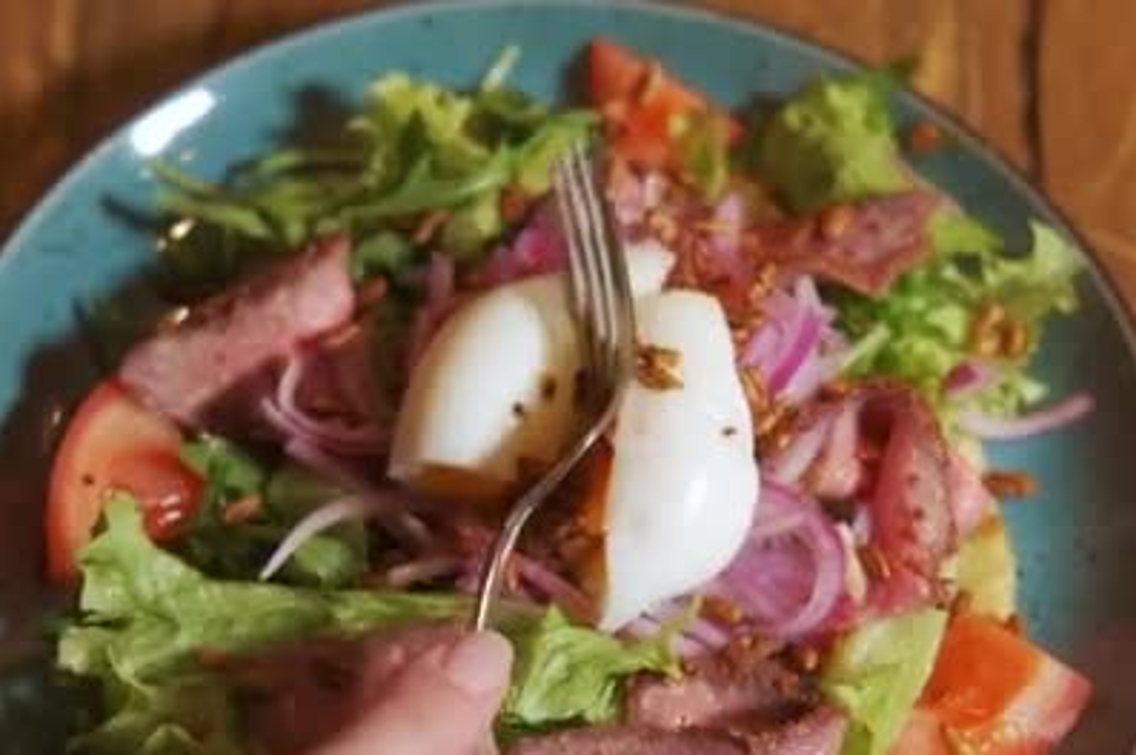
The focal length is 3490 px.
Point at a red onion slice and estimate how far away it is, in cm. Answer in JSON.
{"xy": [788, 567], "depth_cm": 71.3}
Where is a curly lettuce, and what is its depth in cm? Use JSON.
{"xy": [196, 707], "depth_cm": 67.5}
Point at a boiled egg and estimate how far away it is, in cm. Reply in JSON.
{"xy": [676, 461], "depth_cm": 68.3}
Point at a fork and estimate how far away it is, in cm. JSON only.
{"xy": [593, 384], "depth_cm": 70.0}
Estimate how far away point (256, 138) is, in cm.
77.4
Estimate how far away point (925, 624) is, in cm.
70.1
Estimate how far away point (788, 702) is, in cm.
68.4
